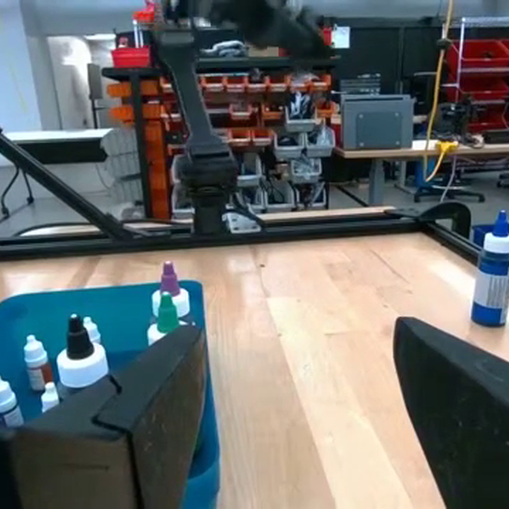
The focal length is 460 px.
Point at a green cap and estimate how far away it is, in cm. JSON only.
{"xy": [168, 311], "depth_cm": 29.2}
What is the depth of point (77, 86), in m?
4.319
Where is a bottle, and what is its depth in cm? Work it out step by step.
Location: (496, 256)
Edges: (487, 326), (505, 213)
Apparent size = √((505 - 487)² + (326 - 213)²) = 114 px
Real size ≈ 11.8 cm
Distance = focal length × real size / apparent size = 460 × 11.8 / 114 = 47.6 cm
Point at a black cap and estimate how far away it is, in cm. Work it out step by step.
Location: (78, 337)
Edges: (79, 318), (79, 358)
Apparent size = 358 - 318 = 40 px
Real size ≈ 2.3 cm
Distance = focal length × real size / apparent size = 460 × 2.3 / 40 = 26.4 cm
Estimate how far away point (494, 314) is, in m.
0.470
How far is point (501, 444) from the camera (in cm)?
6.7
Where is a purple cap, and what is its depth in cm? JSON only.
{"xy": [168, 276], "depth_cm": 33.6}
